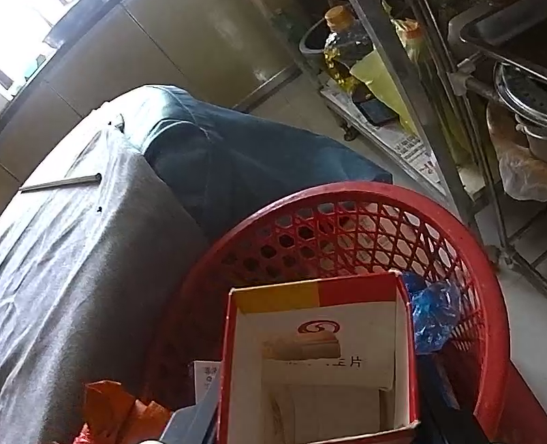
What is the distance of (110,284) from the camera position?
0.907ft

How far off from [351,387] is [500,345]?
8.4 centimetres

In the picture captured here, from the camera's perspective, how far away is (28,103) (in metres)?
1.490

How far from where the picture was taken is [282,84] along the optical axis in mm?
1714

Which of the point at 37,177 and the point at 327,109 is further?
the point at 327,109

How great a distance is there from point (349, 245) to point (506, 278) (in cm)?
53.9

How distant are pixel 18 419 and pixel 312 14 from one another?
3.884 ft

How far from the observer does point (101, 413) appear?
0.147 metres

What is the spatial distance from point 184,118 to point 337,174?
181mm

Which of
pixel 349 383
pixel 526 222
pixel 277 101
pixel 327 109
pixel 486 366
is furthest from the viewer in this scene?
pixel 277 101

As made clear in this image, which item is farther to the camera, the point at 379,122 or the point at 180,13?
the point at 180,13

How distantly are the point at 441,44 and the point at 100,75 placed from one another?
1.456m

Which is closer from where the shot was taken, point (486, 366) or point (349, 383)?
point (349, 383)

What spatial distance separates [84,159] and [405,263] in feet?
1.545

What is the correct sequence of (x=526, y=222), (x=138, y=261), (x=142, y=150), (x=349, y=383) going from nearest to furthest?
(x=349, y=383), (x=138, y=261), (x=142, y=150), (x=526, y=222)

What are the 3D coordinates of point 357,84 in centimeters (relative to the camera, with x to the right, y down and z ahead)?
(16.6, -28.3, 81.3)

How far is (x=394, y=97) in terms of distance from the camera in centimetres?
61.7

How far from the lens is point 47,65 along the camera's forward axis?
1.435 m

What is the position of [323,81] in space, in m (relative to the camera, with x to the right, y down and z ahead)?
(0.136, -0.402, 1.143)

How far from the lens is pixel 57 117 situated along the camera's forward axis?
155.0 centimetres

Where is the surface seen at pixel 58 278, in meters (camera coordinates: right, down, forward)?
(-0.201, 0.047, 0.351)

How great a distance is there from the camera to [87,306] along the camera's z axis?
0.269 m

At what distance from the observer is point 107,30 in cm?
142.5
